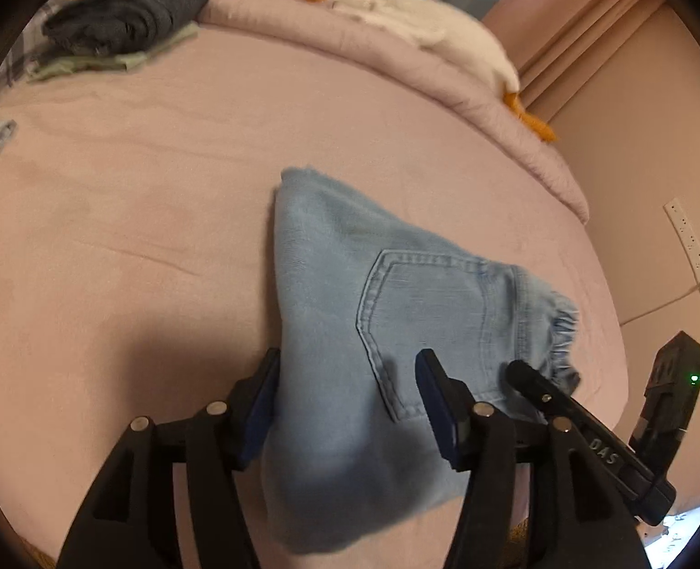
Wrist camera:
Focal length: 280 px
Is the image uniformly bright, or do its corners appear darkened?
The corners of the image appear darkened, while the rest is moderately lit.
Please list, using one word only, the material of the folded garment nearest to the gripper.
Denim
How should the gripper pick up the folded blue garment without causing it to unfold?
The gripper should grasp several of its folded layers together and lift them slowly while keeping them firmly closed between the jaws.
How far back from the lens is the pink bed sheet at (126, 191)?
13.2 cm
